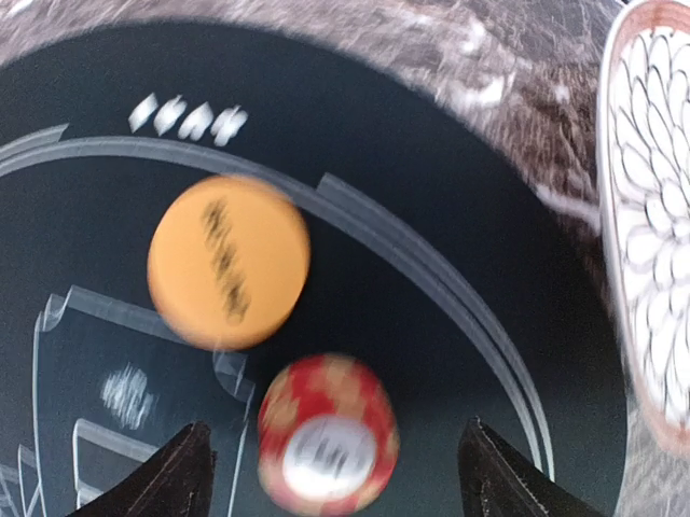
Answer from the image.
How far back from the lens is point (149, 463)? Round it. 7 cm
Depth of point (376, 262) from the viewer? Round it. 11 cm
the depth at point (178, 301)? Round it. 11 cm
